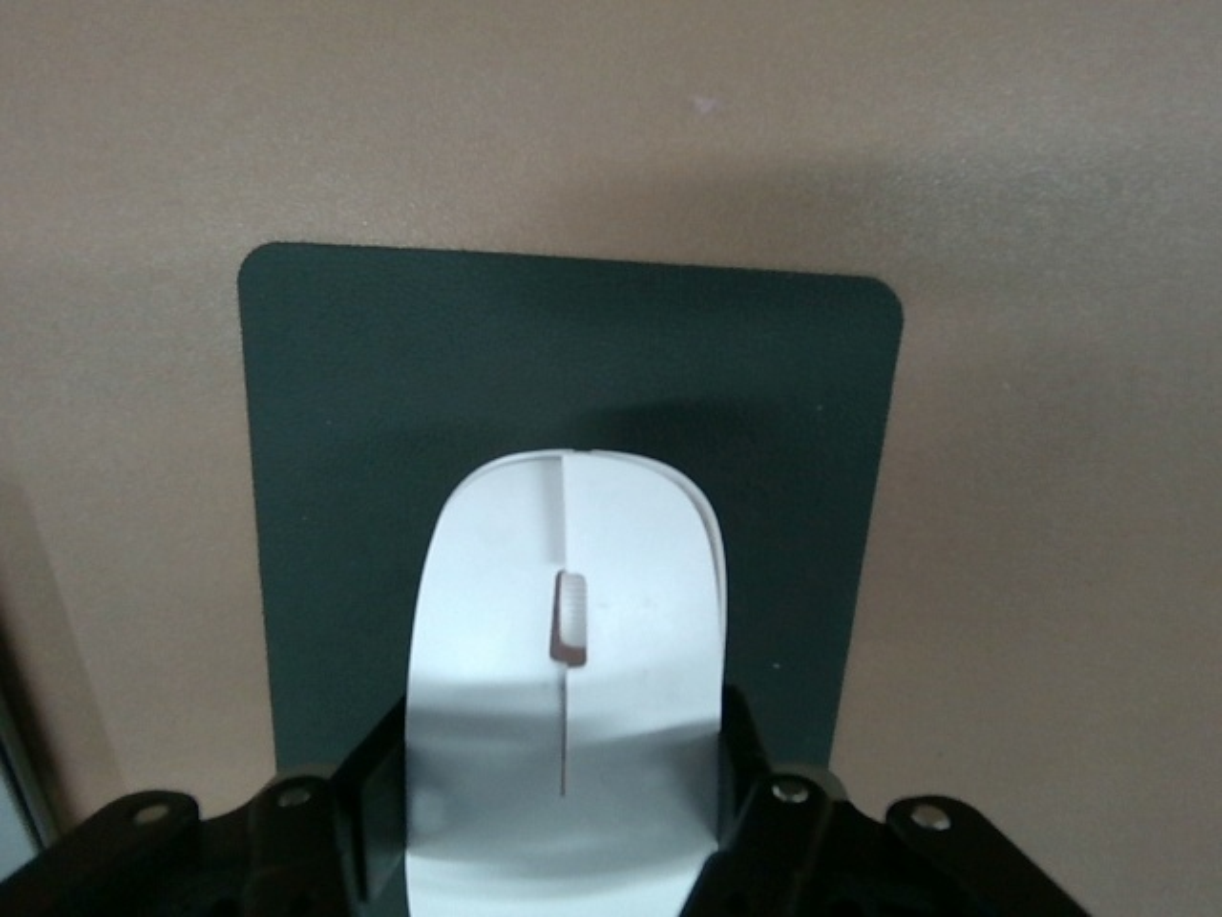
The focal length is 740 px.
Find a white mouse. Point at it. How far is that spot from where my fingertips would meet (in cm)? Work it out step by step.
Where the fingertips would meet: at (570, 746), depth ≈ 16.4 cm
White mouse: at (566, 660), depth ≈ 12.9 cm
Ahead = object depth − fingertip depth = 12.9 − 16.4 = -3.5 cm
Right of the fingertips ≈ 0.1 cm
Down from the fingertips ≈ -2.9 cm
Distance = √(ahead² + right² + down²) = √((-3.5)² + 0.1² + (-2.9)²) = 4.5 cm
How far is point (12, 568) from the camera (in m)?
0.201
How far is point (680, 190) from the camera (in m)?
0.175
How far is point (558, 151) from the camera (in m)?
0.173
